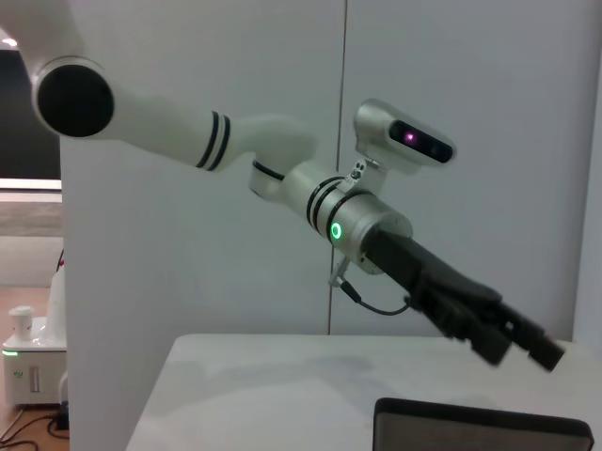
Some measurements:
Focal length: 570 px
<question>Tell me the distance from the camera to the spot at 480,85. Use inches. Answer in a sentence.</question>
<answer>In camera coordinates, the spot at 480,85 has a depth of 31.0in.</answer>
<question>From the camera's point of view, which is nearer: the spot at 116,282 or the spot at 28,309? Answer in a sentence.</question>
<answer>Comparing the spot at 116,282 with the spot at 28,309, the nearer to the camera is the spot at 116,282.</answer>
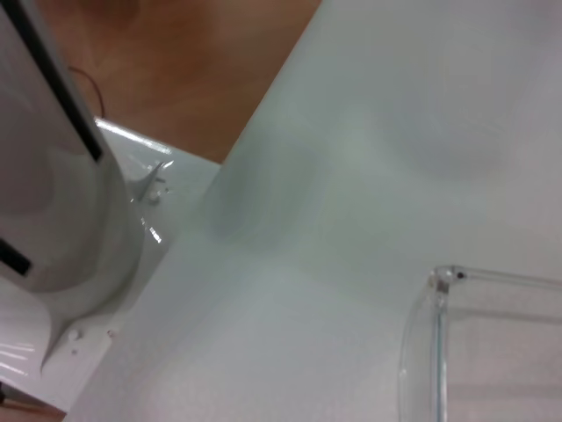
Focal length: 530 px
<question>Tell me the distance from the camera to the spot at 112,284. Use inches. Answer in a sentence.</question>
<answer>In camera coordinates, the spot at 112,284 has a depth of 26.7in.</answer>
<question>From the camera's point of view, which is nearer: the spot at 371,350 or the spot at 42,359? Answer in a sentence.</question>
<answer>Comparing the spot at 371,350 with the spot at 42,359, the nearer to the camera is the spot at 371,350.</answer>
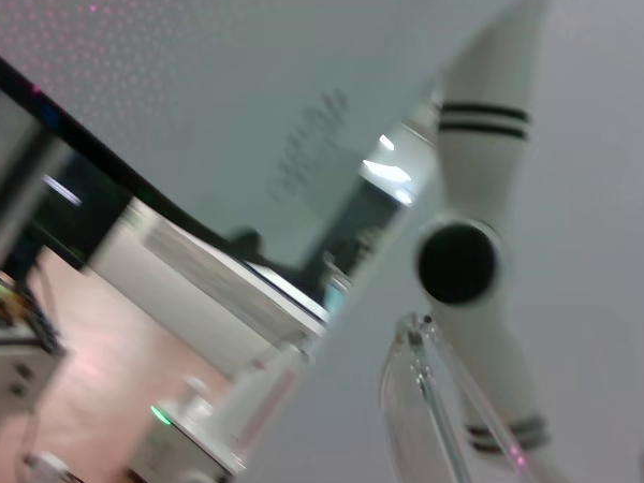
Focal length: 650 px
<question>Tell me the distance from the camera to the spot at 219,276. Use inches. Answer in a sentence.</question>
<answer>In camera coordinates, the spot at 219,276 has a depth of 142.0in.</answer>
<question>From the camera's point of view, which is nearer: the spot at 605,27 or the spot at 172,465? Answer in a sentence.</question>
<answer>Comparing the spot at 605,27 with the spot at 172,465, the nearer to the camera is the spot at 605,27.</answer>
